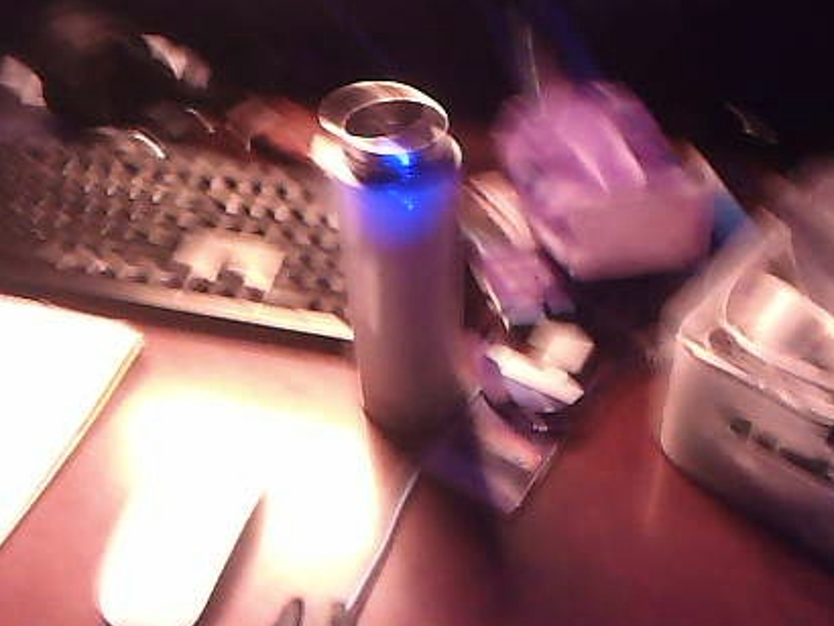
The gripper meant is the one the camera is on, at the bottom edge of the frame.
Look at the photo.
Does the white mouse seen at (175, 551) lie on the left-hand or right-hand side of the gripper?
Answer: Going by the photo, left.
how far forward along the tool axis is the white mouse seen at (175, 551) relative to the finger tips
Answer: 11.2 inches or so.
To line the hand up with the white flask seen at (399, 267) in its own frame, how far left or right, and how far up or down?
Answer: You'd move 0.1 inches to the right and 6.4 inches down.
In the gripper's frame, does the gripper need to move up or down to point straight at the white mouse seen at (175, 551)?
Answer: Move down.
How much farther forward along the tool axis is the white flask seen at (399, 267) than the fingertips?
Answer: 13.8 inches along the approach axis.
